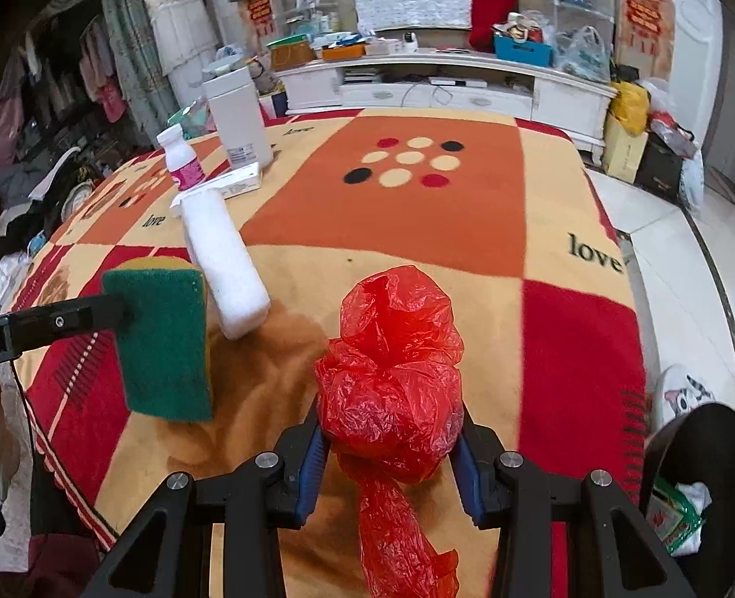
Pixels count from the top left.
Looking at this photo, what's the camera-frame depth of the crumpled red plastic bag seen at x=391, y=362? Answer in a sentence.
The camera is 10.2 cm from the crumpled red plastic bag seen at x=391, y=362.
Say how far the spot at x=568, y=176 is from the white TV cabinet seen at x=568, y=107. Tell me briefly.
Looks like 138.6 cm.
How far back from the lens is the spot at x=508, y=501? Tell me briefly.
Roughly 5.9 cm from the viewpoint.
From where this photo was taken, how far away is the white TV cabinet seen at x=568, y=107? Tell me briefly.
Close to 108.6 cm.
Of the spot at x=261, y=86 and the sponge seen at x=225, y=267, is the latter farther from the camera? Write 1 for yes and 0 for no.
0
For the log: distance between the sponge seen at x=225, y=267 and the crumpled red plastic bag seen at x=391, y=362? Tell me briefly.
roughly 11.3 cm
